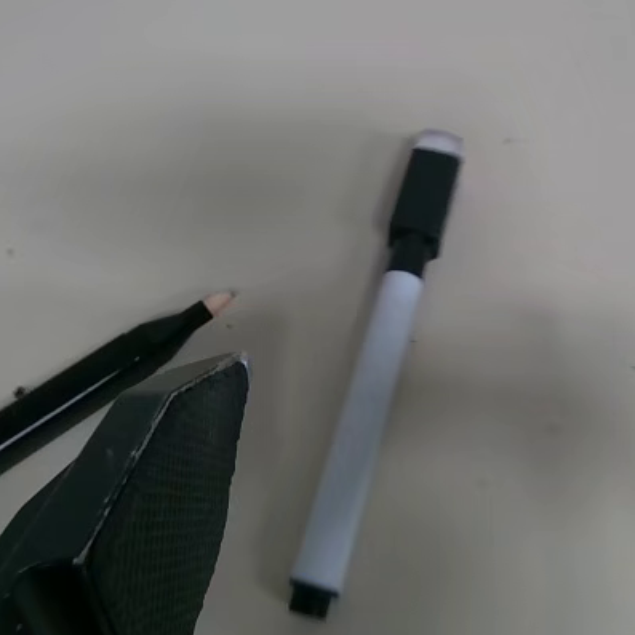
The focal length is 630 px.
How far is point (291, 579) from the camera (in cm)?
12.1
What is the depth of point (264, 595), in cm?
12.0
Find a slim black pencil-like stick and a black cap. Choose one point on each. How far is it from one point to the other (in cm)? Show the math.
Slim black pencil-like stick: at (74, 397), depth: about 13.8 cm
Black cap: at (424, 199), depth: about 15.6 cm
Gap in the image plane: about 9.1 cm
Depth gap = 15.6 - 13.8 = 1.8 cm
Total distance = sqrt(gap in the image plane^2 + depth gap^2) = sqrt(9.1^2 + 1.8^2) = 9.3 cm
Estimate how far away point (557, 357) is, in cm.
13.9
